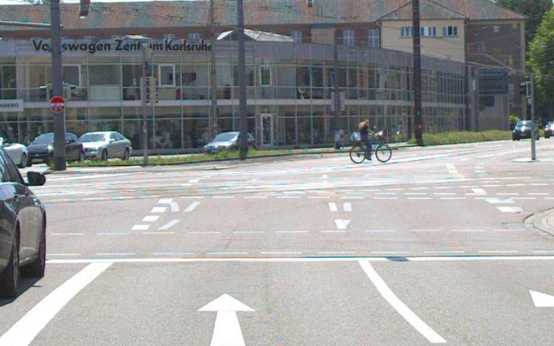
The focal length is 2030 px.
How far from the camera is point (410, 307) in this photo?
17.8 m

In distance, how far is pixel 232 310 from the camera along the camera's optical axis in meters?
17.6

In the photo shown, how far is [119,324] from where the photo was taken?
16183 millimetres

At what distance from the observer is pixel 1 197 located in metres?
17.9

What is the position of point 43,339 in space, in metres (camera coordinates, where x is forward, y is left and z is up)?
(15.06, 1.72, -1.22)

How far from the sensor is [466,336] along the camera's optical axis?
1528cm

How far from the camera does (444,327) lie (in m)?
16.0

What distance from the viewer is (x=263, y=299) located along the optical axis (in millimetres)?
18606

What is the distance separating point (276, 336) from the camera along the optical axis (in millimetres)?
15343

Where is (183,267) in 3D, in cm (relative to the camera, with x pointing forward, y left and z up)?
(2321, 107, -107)

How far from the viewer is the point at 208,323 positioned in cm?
1629
